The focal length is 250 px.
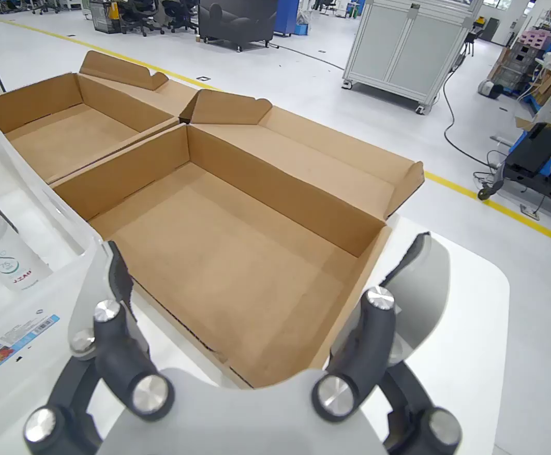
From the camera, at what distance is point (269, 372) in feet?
0.77

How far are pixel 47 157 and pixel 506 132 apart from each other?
354.4 centimetres

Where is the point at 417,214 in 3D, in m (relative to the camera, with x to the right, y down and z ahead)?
(0.786, -0.075, 1.432)

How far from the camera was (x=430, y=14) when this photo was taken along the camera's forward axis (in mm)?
2103

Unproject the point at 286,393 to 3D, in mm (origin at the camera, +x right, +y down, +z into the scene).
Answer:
(2, 40, 59)

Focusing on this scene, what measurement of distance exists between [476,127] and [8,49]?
5.27 metres

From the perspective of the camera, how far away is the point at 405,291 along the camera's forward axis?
0.09m

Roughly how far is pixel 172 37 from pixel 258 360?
4.54 meters

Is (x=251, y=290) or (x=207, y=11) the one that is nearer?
(x=251, y=290)

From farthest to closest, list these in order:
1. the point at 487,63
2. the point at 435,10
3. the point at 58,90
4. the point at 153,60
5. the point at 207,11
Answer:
the point at 487,63
the point at 207,11
the point at 153,60
the point at 435,10
the point at 58,90

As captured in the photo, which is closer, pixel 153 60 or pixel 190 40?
pixel 153 60

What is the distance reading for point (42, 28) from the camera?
10.163 ft

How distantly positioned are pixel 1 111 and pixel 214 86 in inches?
86.38

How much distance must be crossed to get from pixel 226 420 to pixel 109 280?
0.224ft

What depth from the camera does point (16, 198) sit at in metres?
0.31

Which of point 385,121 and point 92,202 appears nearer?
point 92,202

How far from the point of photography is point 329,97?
249.0cm

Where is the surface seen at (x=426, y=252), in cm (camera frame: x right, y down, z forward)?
(5.5, 0.9, 9.4)

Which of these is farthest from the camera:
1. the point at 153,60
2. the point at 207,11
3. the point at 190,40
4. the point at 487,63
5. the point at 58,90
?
the point at 487,63

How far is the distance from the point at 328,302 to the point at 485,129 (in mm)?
3134

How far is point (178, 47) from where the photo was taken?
3066 millimetres

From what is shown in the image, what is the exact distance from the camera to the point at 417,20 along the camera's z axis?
217.1 centimetres

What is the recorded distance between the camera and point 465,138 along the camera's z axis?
87.76 inches
